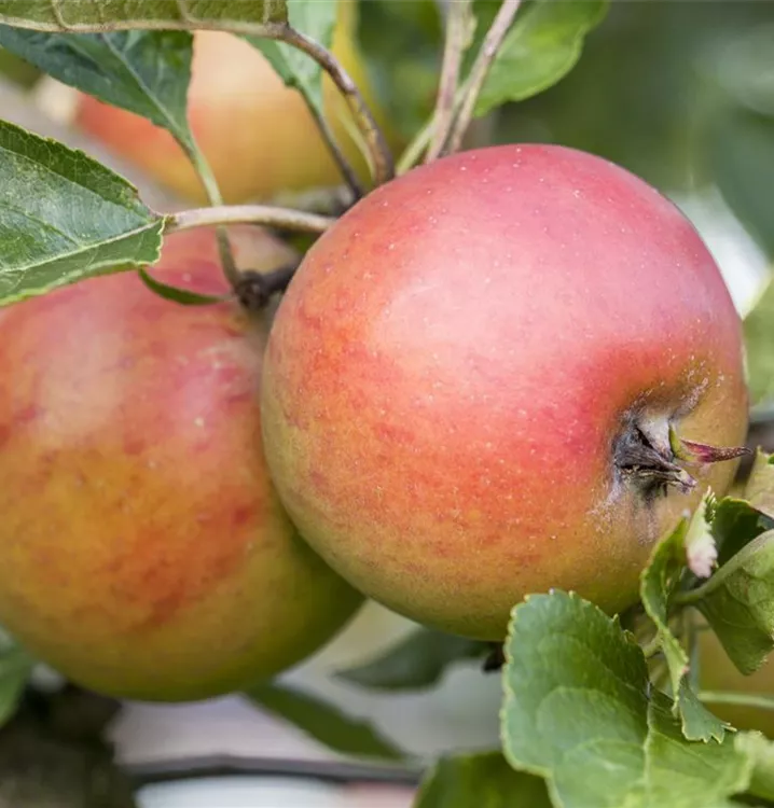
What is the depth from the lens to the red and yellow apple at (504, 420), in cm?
48.3
